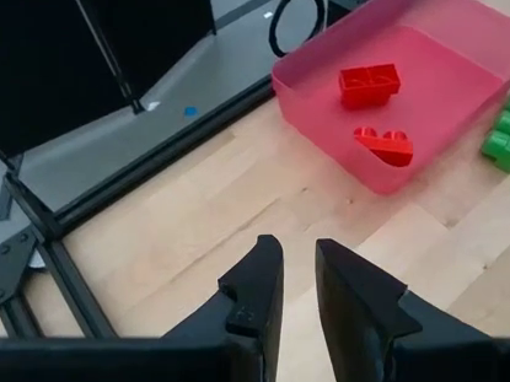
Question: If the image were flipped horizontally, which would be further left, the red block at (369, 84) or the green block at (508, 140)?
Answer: The green block

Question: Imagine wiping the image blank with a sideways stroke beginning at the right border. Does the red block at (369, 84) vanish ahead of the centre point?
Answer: Yes

